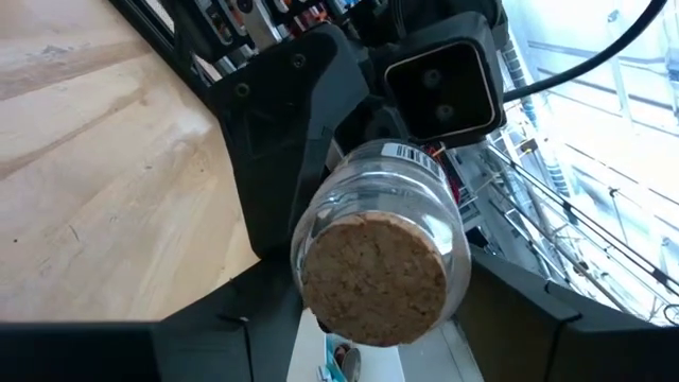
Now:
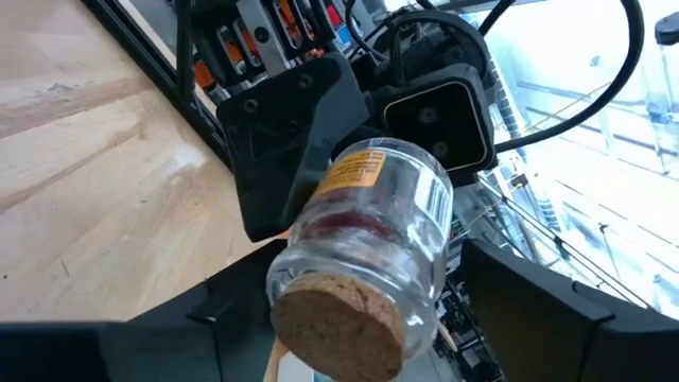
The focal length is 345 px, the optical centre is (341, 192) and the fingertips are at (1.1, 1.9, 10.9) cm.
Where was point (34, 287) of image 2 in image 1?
[44, 250]
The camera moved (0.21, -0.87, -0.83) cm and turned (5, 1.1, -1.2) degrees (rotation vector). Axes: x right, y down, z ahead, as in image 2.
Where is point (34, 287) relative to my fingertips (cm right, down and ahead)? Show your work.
In image 1: (44, 250)
Lens distortion: small, but the parallax is too slight for a reliable depth
Depth ≈ 23.2 cm
Right of the camera ≈ -20.9 cm
Down from the camera ≈ 6.4 cm
From the fingertips = (right, down, depth) − fingertips = (-20.9, 6.4, 23.2) − (1.1, 1.9, 10.9) = (-22.0, 4.5, 12.3) cm
Is that point where the fingertips would close? no
